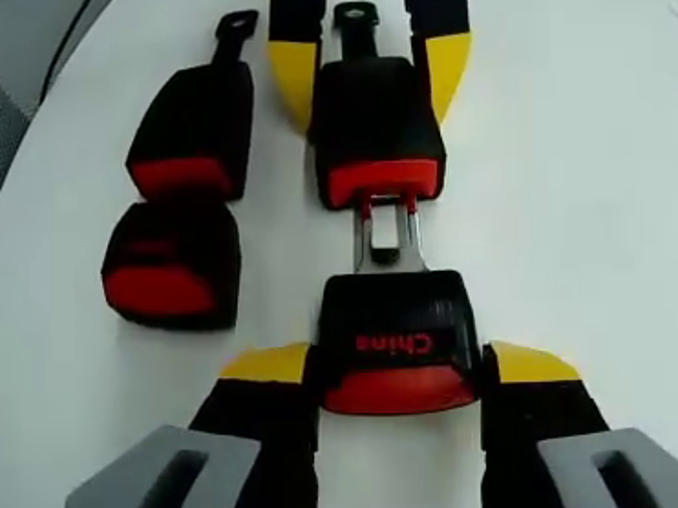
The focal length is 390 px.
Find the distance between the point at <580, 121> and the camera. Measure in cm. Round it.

18 centimeters

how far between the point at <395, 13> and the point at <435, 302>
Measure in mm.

210 millimeters

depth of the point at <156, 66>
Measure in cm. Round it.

22 centimeters

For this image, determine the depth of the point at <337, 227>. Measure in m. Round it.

0.16 meters

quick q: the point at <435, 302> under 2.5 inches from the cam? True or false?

false

